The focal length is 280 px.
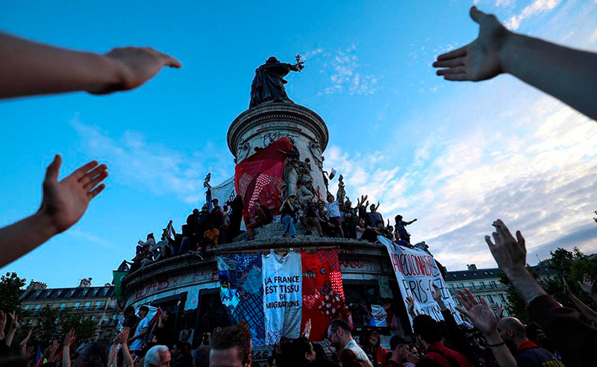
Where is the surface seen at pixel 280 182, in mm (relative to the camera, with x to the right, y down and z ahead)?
(-969, -59, 15055)

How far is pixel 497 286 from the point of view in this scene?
227ft

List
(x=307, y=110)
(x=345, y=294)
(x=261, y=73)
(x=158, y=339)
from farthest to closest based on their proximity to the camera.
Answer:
1. (x=261, y=73)
2. (x=307, y=110)
3. (x=345, y=294)
4. (x=158, y=339)

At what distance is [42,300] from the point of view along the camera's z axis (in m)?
61.5

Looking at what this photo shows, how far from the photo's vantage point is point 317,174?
17.4m

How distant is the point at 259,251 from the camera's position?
9867 mm

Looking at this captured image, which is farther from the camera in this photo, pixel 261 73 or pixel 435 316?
pixel 261 73

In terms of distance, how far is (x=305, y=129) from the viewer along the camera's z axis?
731 inches

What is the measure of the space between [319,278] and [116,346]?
5.95m

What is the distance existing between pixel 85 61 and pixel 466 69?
1929 mm

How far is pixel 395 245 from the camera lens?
11.5 m

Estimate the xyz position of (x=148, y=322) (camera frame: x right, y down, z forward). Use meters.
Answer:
(-4.61, 4.27, 8.70)

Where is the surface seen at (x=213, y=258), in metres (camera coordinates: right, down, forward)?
(-3.06, 2.71, 10.27)

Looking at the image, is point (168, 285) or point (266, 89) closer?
point (168, 285)

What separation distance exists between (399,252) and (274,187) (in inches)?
273

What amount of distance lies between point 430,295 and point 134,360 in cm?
964

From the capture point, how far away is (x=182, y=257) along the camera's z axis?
422 inches

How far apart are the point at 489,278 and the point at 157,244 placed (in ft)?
267

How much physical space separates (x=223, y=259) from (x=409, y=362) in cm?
644

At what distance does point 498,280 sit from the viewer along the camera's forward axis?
69750 mm

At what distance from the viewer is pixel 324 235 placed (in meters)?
12.6

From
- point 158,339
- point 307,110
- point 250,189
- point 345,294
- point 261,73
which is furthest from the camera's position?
point 261,73

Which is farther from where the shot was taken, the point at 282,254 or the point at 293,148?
the point at 293,148
